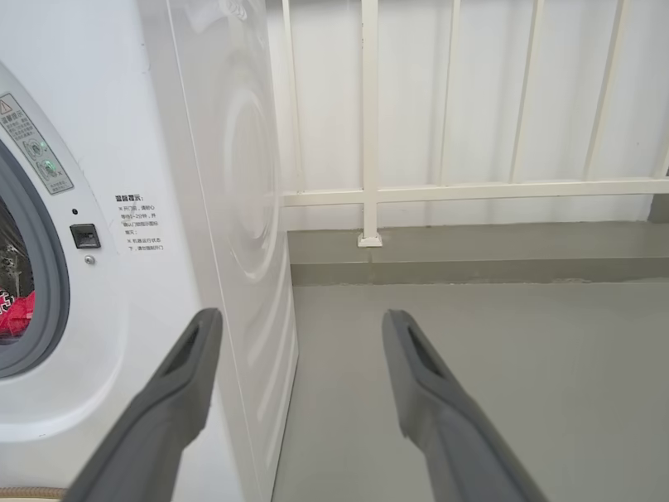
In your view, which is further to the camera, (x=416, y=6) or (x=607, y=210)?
(x=607, y=210)

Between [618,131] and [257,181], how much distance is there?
119.4 cm

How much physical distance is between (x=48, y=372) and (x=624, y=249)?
4.700ft

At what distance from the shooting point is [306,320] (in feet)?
3.646

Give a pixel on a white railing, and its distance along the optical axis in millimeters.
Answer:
[505,190], 1315 millimeters

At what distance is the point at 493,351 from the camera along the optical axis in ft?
3.153

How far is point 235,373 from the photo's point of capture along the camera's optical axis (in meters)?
0.438

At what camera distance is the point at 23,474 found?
458mm

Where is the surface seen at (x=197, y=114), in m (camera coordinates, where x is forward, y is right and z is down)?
(0.354, -0.120, -0.119)

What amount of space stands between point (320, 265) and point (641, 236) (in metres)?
0.986

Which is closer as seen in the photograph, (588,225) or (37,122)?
(37,122)

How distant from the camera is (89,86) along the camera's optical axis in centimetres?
27.9

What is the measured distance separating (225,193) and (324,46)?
97.4 centimetres

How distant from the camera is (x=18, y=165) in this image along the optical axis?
0.325 metres

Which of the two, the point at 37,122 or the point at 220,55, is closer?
the point at 37,122

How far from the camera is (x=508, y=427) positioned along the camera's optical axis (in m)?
0.746

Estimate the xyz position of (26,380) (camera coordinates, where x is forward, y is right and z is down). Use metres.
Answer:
(0.421, -0.358, 0.149)

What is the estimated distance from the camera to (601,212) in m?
1.448
